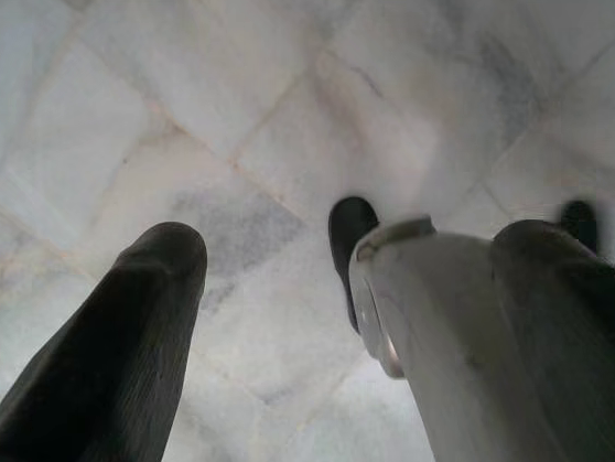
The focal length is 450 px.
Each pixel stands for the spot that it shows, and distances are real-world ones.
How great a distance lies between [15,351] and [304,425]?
0.415 metres

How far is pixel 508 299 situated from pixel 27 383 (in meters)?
0.086

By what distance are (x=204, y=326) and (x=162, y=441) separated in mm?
560

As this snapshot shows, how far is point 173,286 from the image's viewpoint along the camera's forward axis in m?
0.079

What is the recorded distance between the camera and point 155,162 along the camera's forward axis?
1.946 feet

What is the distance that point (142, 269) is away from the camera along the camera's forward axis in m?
0.077

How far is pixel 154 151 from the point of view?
1.939 feet

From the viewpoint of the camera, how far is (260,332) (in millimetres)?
617

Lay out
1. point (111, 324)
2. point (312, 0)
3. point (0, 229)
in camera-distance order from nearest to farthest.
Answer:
point (111, 324), point (312, 0), point (0, 229)

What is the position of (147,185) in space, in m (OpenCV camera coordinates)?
(-0.213, -0.060, 0.598)

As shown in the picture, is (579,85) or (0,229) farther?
(0,229)

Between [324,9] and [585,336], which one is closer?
[585,336]

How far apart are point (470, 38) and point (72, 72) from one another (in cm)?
51.5

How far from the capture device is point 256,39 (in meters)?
0.568

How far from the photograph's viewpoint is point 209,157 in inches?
23.21

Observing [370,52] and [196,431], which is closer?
[370,52]

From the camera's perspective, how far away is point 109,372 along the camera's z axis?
0.060 m

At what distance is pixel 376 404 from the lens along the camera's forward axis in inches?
24.57

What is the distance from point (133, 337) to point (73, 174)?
2.011ft

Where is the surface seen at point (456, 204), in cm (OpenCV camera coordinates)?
(19.7, -3.5, 58.6)

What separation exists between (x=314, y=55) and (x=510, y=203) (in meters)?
0.320

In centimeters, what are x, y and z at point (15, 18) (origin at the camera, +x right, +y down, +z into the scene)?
(-37.5, -27.4, 57.6)

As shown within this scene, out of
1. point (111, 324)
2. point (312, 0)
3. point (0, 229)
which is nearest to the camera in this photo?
point (111, 324)
